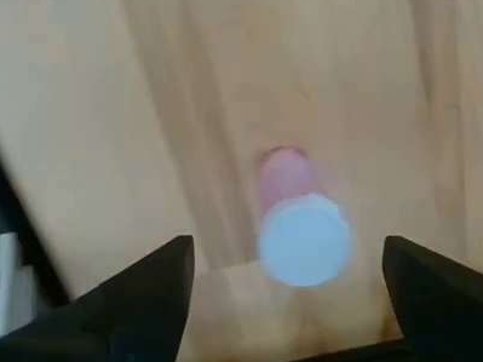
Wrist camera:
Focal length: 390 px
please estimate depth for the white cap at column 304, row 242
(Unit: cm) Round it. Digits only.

11

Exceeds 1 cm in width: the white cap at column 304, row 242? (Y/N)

Y

